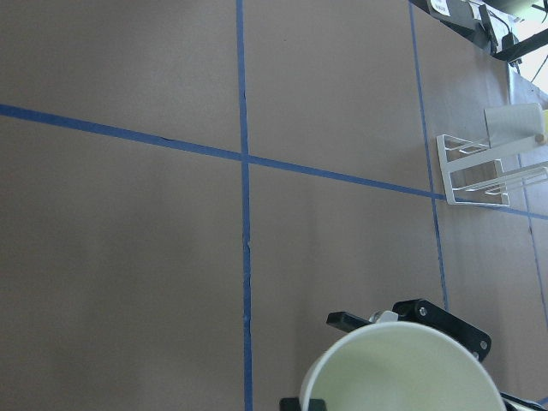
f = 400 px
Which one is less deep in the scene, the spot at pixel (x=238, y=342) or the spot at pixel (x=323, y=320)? The spot at pixel (x=238, y=342)
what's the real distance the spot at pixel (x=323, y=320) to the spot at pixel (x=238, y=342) 12.5 cm
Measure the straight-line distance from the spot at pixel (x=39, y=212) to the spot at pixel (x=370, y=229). 42.3 cm
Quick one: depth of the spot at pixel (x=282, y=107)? 52.7 cm
